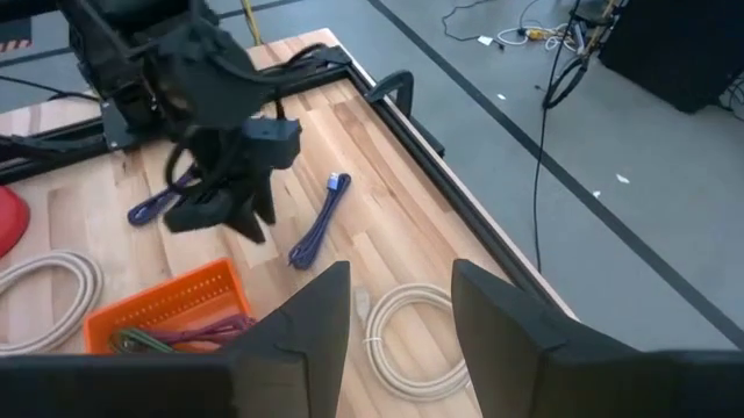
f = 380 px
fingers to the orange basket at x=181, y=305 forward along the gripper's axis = 27 centimetres
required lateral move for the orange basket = left
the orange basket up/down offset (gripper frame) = down: 20 centimetres
